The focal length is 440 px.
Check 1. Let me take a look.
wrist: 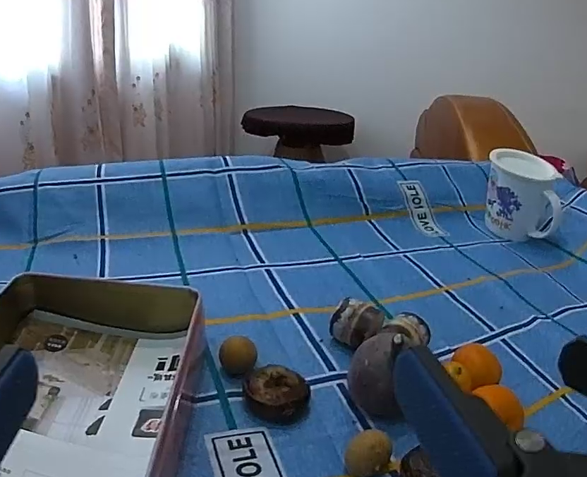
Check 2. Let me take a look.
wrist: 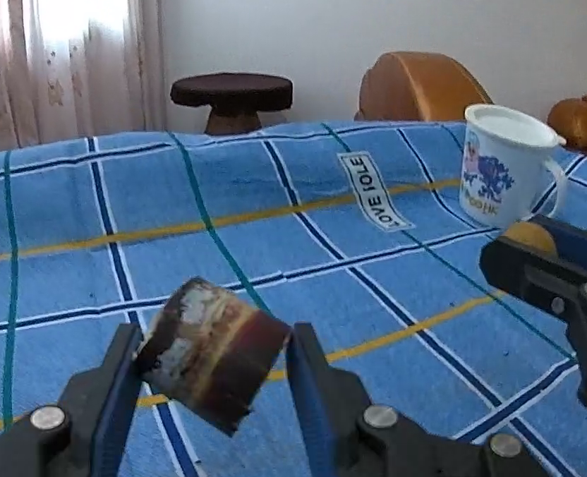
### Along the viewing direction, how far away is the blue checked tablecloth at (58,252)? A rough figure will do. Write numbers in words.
twenty-nine centimetres

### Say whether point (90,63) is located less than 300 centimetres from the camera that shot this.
yes

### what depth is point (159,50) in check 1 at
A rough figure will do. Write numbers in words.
one hundred seventy-eight centimetres

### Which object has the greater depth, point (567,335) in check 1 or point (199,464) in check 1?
point (567,335) in check 1

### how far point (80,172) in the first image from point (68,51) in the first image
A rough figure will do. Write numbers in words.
one hundred three centimetres

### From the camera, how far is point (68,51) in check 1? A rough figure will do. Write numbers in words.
one hundred nineteen centimetres

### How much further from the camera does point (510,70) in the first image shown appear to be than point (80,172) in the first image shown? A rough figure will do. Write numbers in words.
one hundred seventy-seven centimetres

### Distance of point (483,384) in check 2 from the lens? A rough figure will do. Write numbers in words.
twenty-one centimetres

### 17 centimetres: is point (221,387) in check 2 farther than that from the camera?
no

